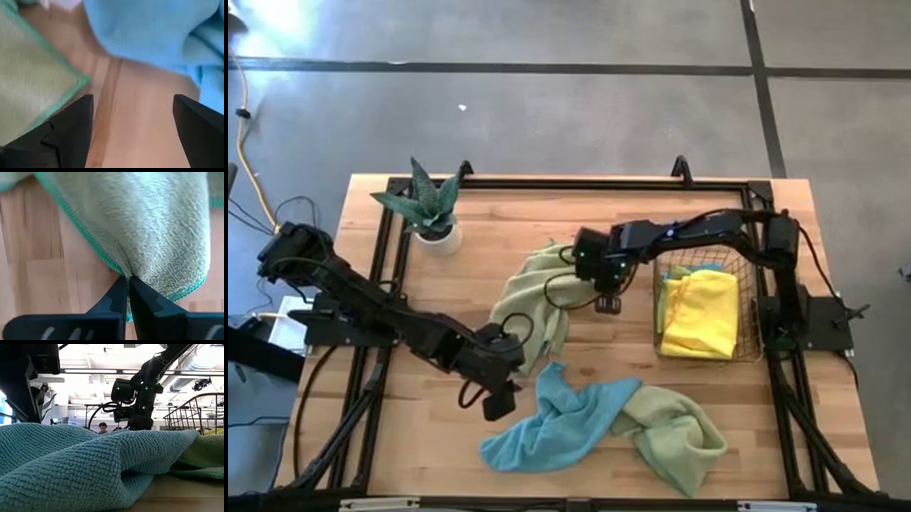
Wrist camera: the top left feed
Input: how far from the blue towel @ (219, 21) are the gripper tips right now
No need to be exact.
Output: About 12 centimetres.
